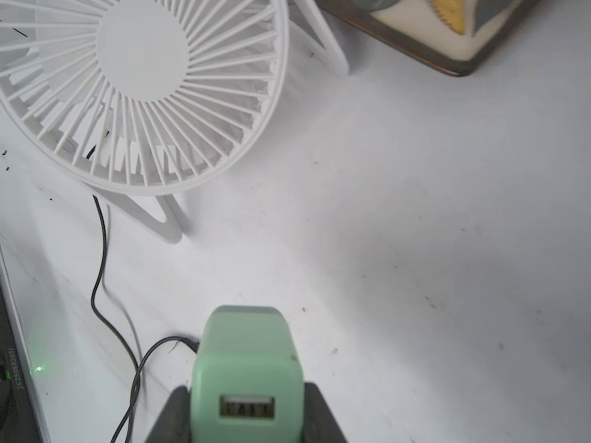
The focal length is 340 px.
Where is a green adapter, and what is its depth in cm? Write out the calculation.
Position in the image: (246, 384)
Edge pixels: (190, 408), (303, 411)
Span in pixels = √((303 − 190)² + (411 − 408)²) = 113 px
Physical span ≈ 2.5 cm
Depth = focal length × physical span / span in pixels = 340 × 2.5 / 113 = 7.5 cm
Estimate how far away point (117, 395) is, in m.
0.23
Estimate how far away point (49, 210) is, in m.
0.29
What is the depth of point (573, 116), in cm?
14.9
